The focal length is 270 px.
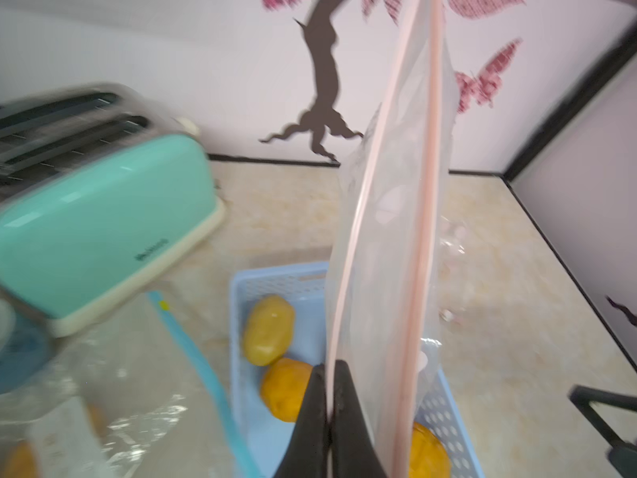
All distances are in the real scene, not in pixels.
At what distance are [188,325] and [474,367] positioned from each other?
0.454 metres

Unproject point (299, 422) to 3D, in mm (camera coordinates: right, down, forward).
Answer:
(-5, 44, 71)

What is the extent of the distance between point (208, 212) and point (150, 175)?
0.129 metres

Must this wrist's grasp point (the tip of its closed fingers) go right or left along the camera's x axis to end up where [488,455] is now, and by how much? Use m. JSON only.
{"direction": "right", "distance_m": 0.235}

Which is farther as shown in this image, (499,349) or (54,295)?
(499,349)

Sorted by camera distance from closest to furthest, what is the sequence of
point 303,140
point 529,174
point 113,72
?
point 113,72, point 303,140, point 529,174

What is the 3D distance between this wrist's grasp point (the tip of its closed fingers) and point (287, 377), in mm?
262

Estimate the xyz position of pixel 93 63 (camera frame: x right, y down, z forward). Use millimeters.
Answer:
(-366, -269, 436)

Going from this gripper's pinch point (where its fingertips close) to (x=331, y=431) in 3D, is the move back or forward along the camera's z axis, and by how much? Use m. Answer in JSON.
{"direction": "back", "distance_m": 0.022}

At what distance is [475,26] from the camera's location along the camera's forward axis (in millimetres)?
494

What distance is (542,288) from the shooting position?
1.842 feet

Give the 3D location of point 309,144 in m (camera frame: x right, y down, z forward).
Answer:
(-0.021, -0.211, 0.627)

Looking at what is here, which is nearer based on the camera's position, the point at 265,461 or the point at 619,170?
the point at 265,461

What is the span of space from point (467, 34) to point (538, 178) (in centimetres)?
47.2

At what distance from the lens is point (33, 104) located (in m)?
0.303

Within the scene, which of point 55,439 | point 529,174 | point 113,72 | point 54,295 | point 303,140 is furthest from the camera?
point 529,174

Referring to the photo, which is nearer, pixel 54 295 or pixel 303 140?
pixel 54 295

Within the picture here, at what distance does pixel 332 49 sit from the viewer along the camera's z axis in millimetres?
485

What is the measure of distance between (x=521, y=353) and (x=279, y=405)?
43.3cm

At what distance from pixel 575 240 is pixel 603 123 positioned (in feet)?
0.869

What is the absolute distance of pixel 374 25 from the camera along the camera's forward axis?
1.530ft

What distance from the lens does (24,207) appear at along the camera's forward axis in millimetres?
245

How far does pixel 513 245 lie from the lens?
2.022 feet

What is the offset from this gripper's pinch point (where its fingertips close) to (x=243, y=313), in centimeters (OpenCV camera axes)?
(-10.6, 4.8, 27.9)

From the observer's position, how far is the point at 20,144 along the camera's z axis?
0.894 feet

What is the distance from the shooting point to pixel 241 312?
0.362m

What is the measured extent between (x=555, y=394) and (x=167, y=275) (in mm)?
657
